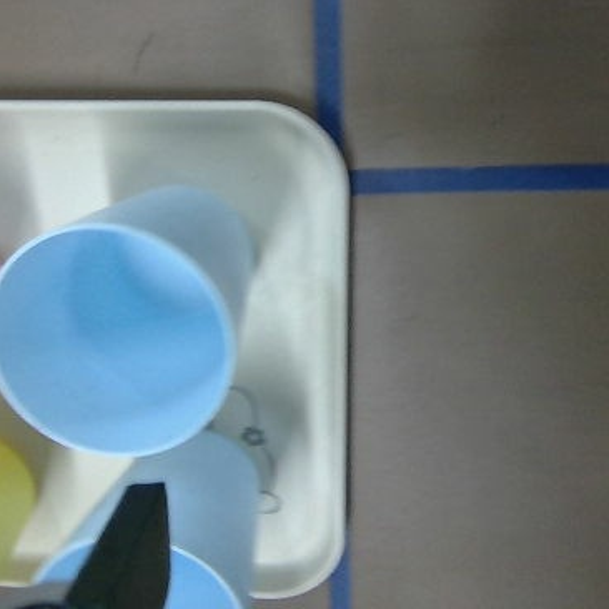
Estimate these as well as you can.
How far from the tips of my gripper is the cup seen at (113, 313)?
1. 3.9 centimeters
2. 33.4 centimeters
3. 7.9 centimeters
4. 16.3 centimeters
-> 4. 16.3 centimeters
